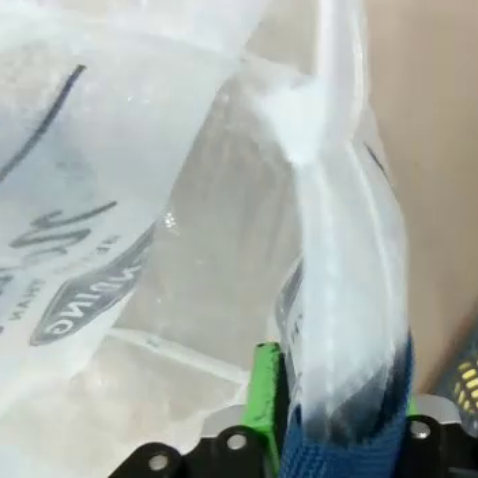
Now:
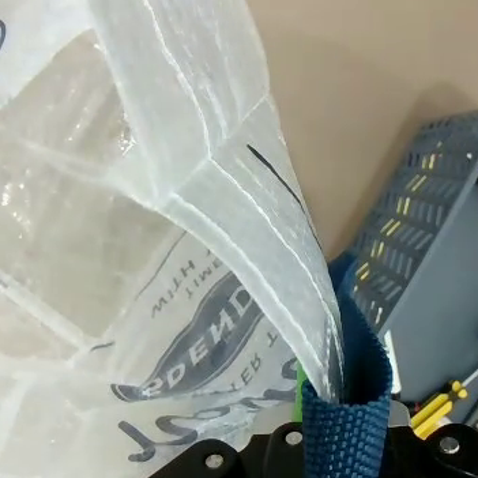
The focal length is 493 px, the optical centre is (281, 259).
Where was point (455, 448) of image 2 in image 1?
on the gripper
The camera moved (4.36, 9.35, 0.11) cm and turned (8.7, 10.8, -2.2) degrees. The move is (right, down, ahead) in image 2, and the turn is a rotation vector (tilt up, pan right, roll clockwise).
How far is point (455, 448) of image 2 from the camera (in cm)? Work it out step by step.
In image 1: it moves with the camera, so can't triangulate
Estimated depth ≈ 9.5 cm
